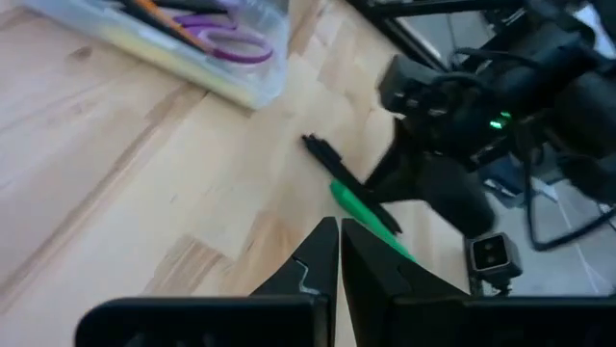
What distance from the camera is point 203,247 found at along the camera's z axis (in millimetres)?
209

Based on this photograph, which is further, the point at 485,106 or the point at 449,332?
the point at 485,106

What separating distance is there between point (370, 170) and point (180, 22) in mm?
243

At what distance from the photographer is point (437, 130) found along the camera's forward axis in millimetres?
249

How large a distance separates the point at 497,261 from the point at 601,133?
21.1cm

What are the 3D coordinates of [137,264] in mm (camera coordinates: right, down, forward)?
(-102, 51, 181)

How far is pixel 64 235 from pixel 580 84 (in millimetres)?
321

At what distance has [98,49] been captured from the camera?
23.4 cm

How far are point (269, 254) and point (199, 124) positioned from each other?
119 millimetres

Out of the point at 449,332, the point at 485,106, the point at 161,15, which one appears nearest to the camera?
the point at 449,332

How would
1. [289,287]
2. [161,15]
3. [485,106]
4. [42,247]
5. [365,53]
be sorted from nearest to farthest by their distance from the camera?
[289,287] < [42,247] < [485,106] < [161,15] < [365,53]

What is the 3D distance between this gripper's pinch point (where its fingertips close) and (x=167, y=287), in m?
0.130

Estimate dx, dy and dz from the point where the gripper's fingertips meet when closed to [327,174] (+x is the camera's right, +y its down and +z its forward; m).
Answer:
(0.007, -0.021, 0.206)

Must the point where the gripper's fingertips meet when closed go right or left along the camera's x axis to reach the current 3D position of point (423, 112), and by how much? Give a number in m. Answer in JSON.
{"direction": "right", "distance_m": 0.077}

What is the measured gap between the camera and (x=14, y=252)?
15.4 cm

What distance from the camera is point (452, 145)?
9.87 inches

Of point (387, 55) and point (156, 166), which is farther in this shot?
point (387, 55)

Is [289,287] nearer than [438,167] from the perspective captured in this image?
Yes

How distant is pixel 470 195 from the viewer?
0.207 m

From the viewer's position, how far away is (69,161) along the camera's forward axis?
0.187 metres

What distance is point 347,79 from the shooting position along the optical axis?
43.5 centimetres

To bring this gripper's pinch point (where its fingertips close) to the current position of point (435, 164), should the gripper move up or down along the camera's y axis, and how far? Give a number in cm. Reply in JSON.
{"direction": "up", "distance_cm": 2.8}

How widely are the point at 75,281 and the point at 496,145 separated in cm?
29.6

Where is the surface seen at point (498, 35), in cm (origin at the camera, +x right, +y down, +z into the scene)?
(34.7, -26.3, 57.2)

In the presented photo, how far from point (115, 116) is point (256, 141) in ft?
0.362

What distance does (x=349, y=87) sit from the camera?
428 millimetres

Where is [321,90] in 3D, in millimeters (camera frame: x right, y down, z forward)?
(14, -107, 384)
